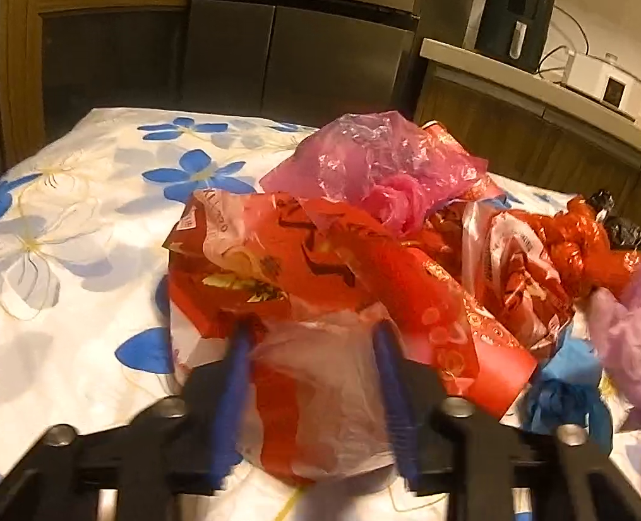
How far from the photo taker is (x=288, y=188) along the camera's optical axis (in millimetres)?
218

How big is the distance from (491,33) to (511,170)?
1.582 feet

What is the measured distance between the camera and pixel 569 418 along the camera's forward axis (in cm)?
15.2

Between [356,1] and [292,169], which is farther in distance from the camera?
[356,1]

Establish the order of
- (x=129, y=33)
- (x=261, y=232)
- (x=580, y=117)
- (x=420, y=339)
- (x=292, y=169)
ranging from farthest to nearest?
(x=129, y=33) > (x=580, y=117) > (x=292, y=169) > (x=261, y=232) > (x=420, y=339)

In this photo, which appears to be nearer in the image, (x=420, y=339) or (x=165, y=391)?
(x=420, y=339)

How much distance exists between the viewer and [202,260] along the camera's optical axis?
6.14 inches

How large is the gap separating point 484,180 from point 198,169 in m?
0.237

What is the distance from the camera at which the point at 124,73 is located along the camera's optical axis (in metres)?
1.009

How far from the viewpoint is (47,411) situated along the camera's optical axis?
12.2 cm

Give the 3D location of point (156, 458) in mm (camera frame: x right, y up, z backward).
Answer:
(-30, -38, -62)

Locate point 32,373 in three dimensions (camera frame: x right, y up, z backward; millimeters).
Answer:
(-125, -52, -131)

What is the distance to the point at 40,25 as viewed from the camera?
0.657m

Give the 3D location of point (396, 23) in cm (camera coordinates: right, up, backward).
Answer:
(17.4, 52.6, -74.4)

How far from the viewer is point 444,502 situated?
13.2cm

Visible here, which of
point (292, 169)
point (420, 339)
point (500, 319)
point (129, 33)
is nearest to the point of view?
point (420, 339)

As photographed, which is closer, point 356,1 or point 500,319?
point 500,319

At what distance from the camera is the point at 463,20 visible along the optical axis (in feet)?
3.628

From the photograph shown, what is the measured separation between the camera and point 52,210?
0.225 meters

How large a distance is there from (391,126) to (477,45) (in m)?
1.140

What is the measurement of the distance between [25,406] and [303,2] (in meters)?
0.986

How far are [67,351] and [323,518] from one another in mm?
129

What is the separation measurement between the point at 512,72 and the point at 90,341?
95.1 centimetres
